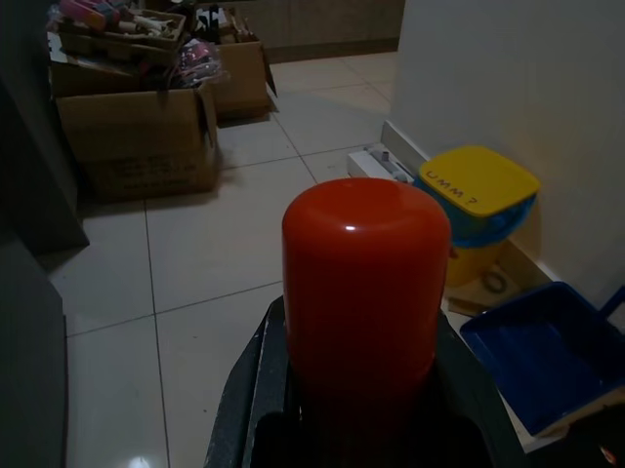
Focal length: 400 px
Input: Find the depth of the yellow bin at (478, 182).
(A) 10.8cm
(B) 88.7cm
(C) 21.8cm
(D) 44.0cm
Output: B
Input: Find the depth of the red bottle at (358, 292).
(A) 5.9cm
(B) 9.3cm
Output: A
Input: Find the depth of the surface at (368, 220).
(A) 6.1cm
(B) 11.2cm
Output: A
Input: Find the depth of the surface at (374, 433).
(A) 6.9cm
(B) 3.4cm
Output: A
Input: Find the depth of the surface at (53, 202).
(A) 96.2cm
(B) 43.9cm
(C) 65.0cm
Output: A
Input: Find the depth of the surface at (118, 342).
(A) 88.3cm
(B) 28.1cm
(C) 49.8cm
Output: A
